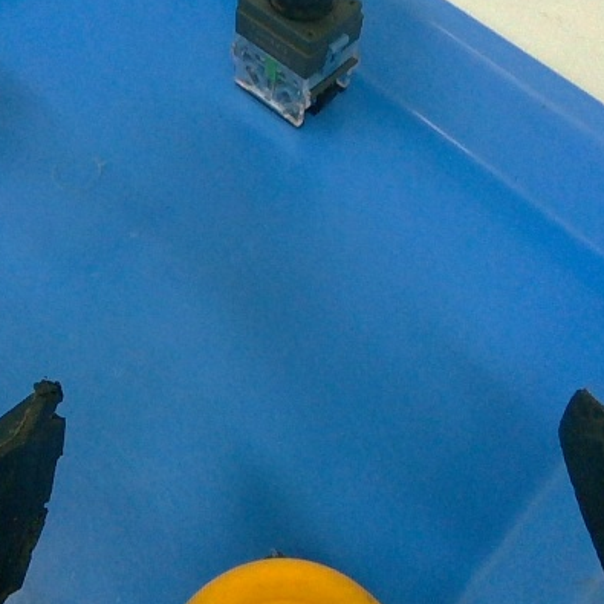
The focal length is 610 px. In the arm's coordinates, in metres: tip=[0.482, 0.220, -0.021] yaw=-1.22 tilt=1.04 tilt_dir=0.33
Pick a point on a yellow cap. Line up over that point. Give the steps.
Yellow cap: at (285, 595)
Spot straight below the gripper: (278, 486)
Gap right in the picture ≈ -0.004 m
Gap up in the picture ≈ -0.027 m
Picture right, in the arm's axes = (cos(yaw), sin(yaw)) = (cos(-1.22), sin(-1.22)) = (0.344, -0.939)
Picture up, in the arm's axes = (-sin(yaw), cos(yaw)) = (0.939, 0.344)
Move = gap right × picture right + gap up × picture up = -0.004 × (0.344, -0.939) + (-0.027) × (0.939, 0.344) = (-0.027, -0.006) m
Target = tip + move = (0.482, 0.220) + (-0.027, -0.006) = (0.455, 0.214) m
Distance to move = √((-0.027)² + (-0.006)²) = 0.028 m
Lined up before the move (within 0.02 m)? 0.028 ≥ 0.02, so no
